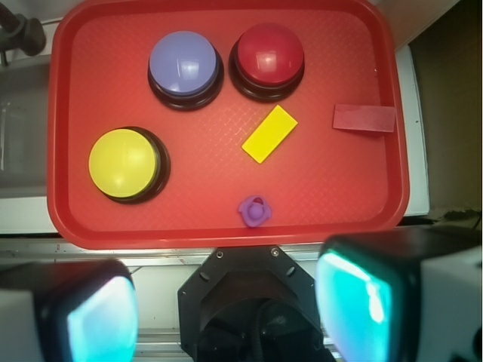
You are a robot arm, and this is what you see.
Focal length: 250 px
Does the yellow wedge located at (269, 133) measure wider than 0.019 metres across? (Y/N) Y
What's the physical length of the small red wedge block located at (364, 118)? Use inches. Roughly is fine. I make the small red wedge block located at (364, 118) about 3 inches.
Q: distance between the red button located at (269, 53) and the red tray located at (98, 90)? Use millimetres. Around 204 millimetres.
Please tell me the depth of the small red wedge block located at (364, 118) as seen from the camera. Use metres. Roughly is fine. I'd estimate 0.28 metres.
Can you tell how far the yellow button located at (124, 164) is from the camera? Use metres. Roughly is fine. The depth is 0.25 metres.
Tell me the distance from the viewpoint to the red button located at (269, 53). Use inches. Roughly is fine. Around 10 inches.
